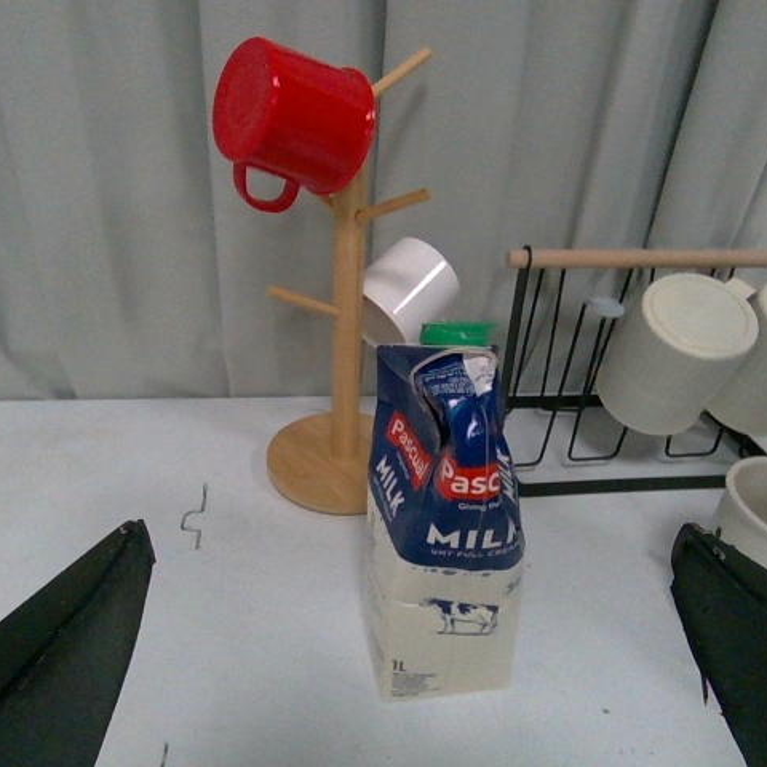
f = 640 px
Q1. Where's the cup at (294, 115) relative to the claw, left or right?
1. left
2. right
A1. 1.

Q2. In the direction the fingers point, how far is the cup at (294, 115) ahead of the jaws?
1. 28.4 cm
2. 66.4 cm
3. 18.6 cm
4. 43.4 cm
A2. 1.

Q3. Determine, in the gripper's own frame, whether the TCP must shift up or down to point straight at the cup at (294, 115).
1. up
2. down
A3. 1.

